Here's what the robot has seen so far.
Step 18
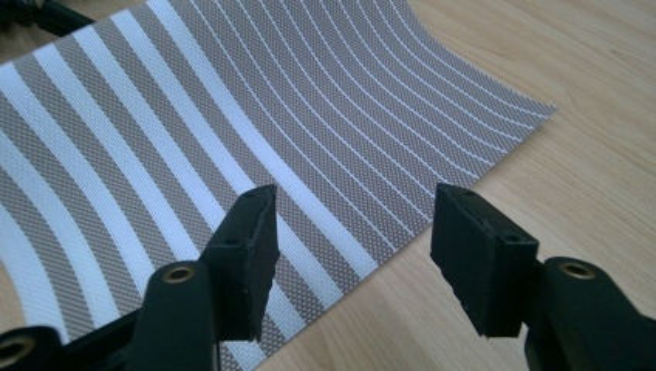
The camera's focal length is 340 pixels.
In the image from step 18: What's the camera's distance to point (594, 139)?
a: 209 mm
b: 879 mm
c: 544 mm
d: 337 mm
a
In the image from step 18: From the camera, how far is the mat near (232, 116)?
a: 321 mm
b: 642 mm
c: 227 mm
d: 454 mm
c
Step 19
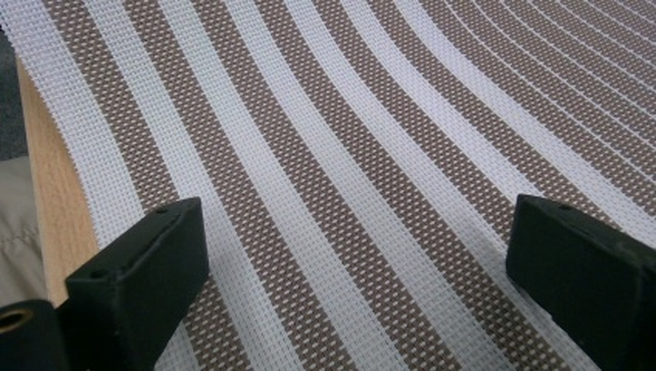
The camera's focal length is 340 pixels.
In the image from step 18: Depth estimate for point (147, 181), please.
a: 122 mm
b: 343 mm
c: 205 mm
c
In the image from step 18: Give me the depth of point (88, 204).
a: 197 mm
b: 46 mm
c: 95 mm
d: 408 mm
a
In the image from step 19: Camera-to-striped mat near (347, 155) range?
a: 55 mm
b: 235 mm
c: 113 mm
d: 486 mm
c
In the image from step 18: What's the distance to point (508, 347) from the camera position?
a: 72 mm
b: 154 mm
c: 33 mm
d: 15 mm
b
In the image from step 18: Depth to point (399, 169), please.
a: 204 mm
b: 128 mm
a
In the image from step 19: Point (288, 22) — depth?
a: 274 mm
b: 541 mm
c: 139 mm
c
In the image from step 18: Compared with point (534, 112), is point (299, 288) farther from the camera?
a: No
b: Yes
a
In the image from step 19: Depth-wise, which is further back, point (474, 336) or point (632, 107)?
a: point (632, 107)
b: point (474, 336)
a
